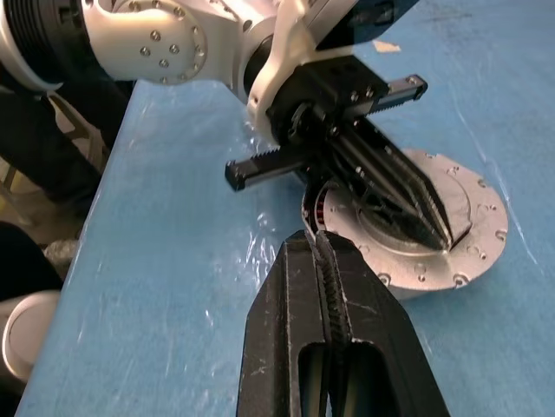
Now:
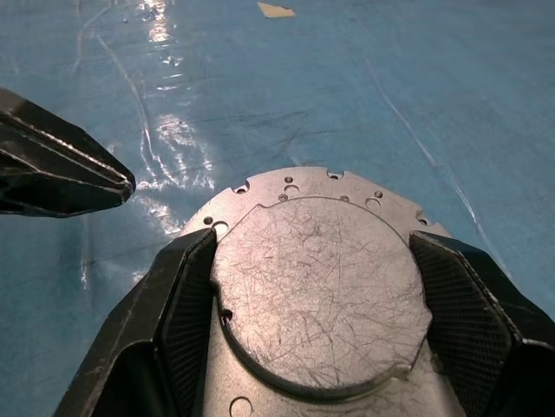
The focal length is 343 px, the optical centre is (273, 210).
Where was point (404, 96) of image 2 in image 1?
[475, 113]
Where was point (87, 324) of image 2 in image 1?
[254, 219]
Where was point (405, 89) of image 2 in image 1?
[477, 108]
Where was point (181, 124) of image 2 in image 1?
hidden
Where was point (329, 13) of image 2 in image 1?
[428, 48]
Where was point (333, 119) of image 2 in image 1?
[415, 126]
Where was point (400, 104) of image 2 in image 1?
[469, 119]
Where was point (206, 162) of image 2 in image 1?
hidden
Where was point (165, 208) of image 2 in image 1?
hidden
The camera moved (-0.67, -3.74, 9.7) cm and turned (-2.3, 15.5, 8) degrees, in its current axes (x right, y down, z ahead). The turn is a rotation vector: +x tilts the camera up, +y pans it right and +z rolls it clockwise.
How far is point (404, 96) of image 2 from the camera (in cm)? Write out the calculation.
Match in image 1: (475, 113)
Lens distortion: small
With the camera's turn undone = (475, 113) rotated by (2.3, -15.5, -8) degrees = (353, 90)
Parallax in x = 353 - 404 = -51 px
Pixels from centre = 353 - 273 = 80 px
Depth = (focal length · move right - pixels from centre · move ahead) / parallax = (343 · (-0.67) - 80 · 9.7) / (-51) = (-229.81 - 776) / (-51) = -1005.81 / (-51) = 19.7 cm
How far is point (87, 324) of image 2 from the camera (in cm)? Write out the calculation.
Match in image 1: (254, 219)
Lens distortion: small
With the camera's turn undone = (254, 219) rotated by (2.3, -15.5, -8) degrees = (158, 215)
Parallax in y = 215 - 324 = -109 px
Pixels from centre = 215 - 210 = 5 px
Depth = (focal length · move down - pixels from centre · move ahead) / parallax = (343 · (-3.74) - 5 · 9.7) / (-109) = (-1282.82 - 48.5) / (-109) = -1331.32 / (-109) = 12.2 cm
